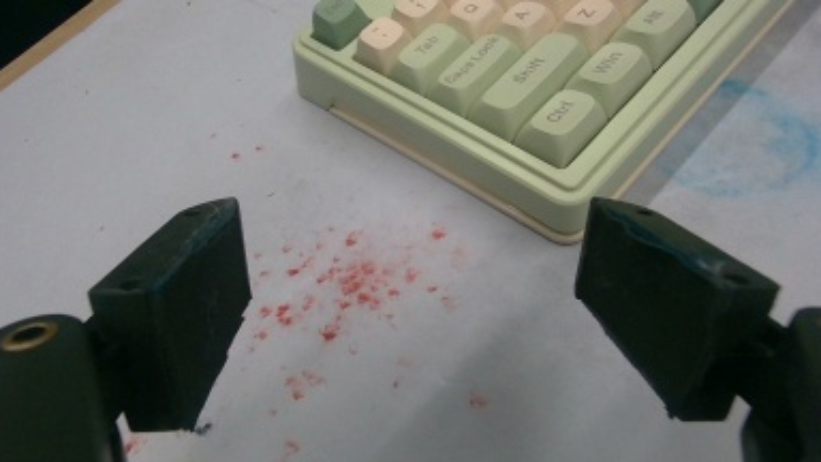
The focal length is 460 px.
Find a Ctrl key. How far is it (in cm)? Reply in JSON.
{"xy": [567, 122], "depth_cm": 13.3}
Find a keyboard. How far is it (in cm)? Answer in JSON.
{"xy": [531, 95], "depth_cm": 14.2}
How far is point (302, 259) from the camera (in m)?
0.172
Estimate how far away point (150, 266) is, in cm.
7.6
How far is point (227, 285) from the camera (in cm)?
9.6
